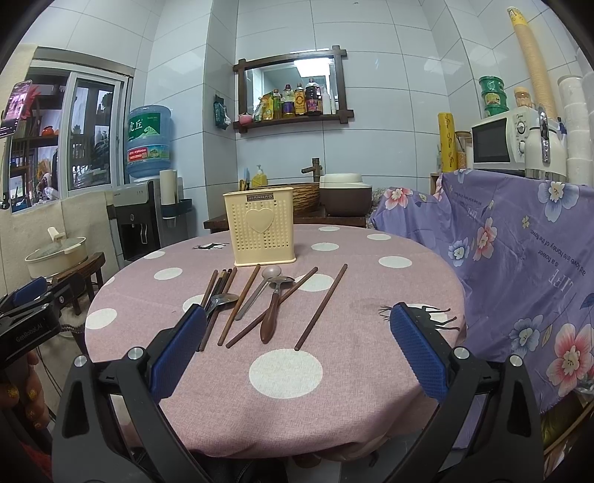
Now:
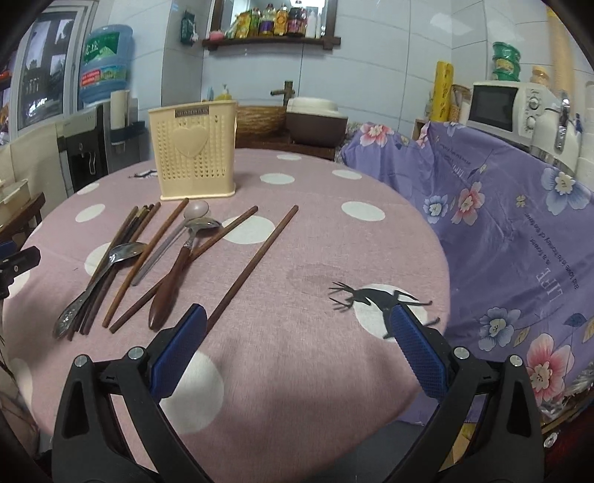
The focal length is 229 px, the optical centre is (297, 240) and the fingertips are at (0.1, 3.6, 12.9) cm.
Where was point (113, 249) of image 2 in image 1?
[210, 298]
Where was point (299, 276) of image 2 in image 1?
[357, 305]
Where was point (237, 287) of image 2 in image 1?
[318, 315]
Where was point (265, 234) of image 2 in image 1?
[328, 284]
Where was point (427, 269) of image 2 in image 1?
[446, 291]
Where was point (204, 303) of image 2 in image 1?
[297, 325]
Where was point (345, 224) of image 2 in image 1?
[383, 273]
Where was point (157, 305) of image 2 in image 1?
[265, 329]
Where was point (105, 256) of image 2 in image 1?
[203, 303]
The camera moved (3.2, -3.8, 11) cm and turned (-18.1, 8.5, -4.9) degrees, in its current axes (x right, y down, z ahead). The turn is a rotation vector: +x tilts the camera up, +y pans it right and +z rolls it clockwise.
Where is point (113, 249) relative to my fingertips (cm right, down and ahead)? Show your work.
Match in image 1: (210, 298)
Lens distortion: too large to triangulate
Depth by eye ≈ 19.3 cm
Right of the camera ≈ -20.4 cm
Down from the camera ≈ 1.1 cm
From the fingertips = (right, down, depth) - fingertips = (-20.4, 1.1, 19.3) - (0.1, 3.6, 12.9) = (-20.5, -2.5, 6.4) cm
Between the fingers? no
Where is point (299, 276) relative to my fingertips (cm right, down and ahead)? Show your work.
Match in image 1: (357, 305)
Lens distortion: too large to triangulate
Depth by eye ≈ 21.6 cm
Right of the camera = (x - centre x) · depth / focal length = (299 - 297) · 21.6 / 229 = 0.2 cm
Down from the camera = (y - centre y) · depth / focal length = (276 - 240) · 21.6 / 229 = 3.4 cm
From the fingertips = (right, down, depth) - fingertips = (0.2, 3.4, 21.6) - (0.1, 3.6, 12.9) = (0.1, -0.2, 8.7) cm
Between the fingers? no
